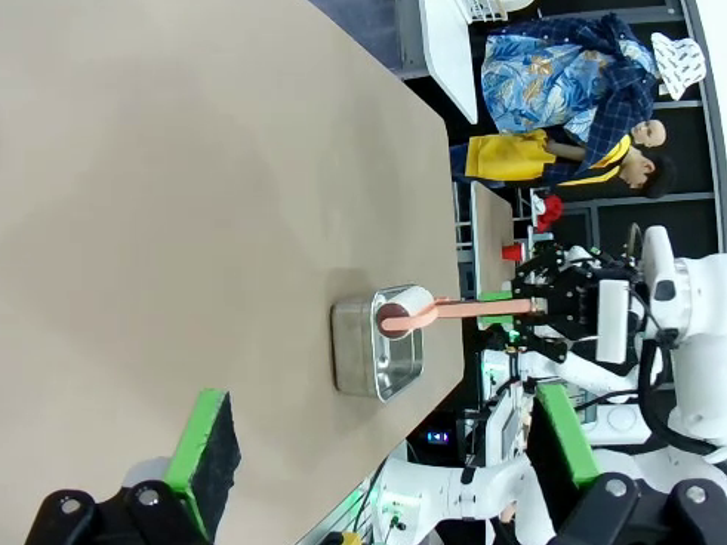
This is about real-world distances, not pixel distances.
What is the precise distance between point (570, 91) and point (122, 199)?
5.581 feet

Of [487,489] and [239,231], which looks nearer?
[239,231]

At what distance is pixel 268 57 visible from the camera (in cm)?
49.8

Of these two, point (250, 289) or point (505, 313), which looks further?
point (505, 313)

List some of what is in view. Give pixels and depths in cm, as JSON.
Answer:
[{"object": "table", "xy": [128, 184], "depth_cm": 33.1}, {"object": "pan", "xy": [375, 348], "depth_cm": 57.6}]

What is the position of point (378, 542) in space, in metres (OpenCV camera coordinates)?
(0.027, 0.529, 0.964)

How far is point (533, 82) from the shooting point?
1730 millimetres

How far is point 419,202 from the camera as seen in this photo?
3.107 feet

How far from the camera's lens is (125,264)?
1.074 ft

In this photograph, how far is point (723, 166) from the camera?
145.93 inches

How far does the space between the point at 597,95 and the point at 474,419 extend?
4.355ft

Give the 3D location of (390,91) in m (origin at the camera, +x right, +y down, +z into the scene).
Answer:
(0.042, -0.292, 0.833)

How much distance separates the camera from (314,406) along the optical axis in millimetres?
554

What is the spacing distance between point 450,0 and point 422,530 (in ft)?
4.59

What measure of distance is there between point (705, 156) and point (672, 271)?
14.718 ft

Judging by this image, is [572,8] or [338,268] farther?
[572,8]

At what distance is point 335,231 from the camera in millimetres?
624

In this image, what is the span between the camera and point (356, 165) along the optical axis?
691 millimetres
